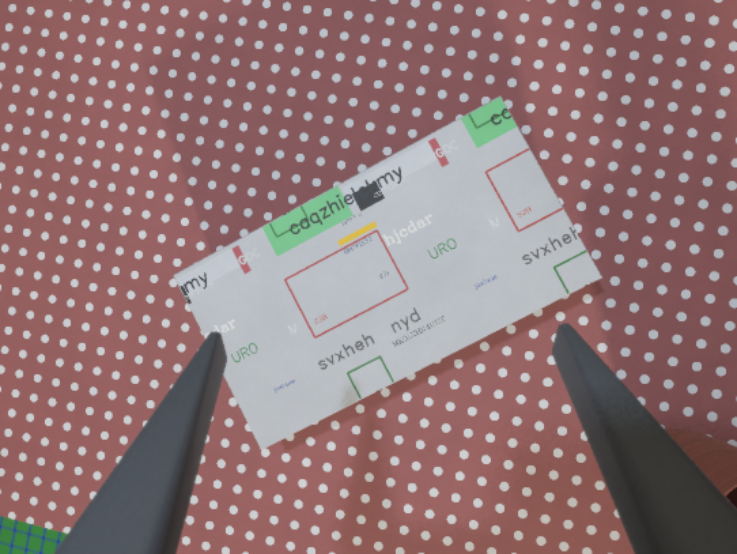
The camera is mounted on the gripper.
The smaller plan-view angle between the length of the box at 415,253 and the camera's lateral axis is 28 deg.
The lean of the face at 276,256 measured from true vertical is 90 deg.
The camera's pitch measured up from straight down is 4 deg.
